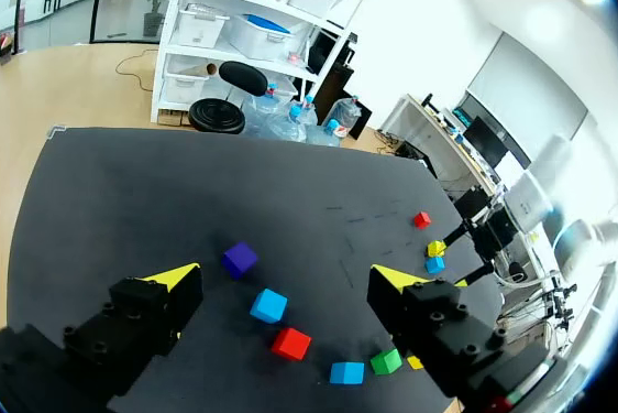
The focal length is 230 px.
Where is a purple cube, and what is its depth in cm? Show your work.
Position in the image: (238, 260)
Opposite edges: (228, 250), (248, 269)
Span in the image = sqrt((248 - 228)^2 + (269 - 250)^2) = 28 px
Real span: about 3.2 cm
Depth = focal length * real span / span in the image = 230 * 3.2 / 28 = 26.3 cm
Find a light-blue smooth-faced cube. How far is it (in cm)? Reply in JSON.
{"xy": [433, 263], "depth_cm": 40.8}
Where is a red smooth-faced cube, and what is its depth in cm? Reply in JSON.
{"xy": [291, 344], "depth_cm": 20.7}
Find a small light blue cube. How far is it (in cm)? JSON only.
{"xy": [269, 304], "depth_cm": 23.1}
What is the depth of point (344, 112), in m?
1.995
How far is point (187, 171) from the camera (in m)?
0.344
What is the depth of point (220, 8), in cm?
126.0
